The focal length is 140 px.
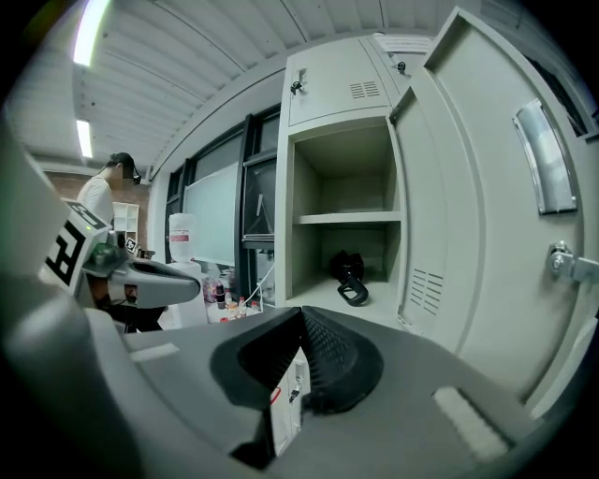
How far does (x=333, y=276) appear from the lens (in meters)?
0.525

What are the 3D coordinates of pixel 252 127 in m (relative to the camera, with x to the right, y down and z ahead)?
(-0.558, -1.265, 1.337)

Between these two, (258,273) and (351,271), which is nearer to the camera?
(351,271)

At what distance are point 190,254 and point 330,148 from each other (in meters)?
1.435

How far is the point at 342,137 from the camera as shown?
31.0 cm

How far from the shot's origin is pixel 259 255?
149.0cm

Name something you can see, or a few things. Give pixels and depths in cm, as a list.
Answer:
- umbrella (348, 278): 38.6 cm

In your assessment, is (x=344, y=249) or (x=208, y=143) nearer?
(x=344, y=249)

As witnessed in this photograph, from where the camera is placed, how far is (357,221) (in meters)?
0.304

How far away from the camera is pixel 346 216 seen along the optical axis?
0.314 meters

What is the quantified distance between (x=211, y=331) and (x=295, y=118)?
44.1 centimetres

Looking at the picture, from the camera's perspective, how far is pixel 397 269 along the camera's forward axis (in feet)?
1.055

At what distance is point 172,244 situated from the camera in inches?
41.47

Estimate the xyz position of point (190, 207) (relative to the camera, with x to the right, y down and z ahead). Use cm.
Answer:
(-189.1, -52.1, 203.6)

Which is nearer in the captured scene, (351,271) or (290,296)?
(290,296)

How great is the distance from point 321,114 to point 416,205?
0.966ft

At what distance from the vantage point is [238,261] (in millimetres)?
1317

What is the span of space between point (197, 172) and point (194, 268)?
195.9 centimetres
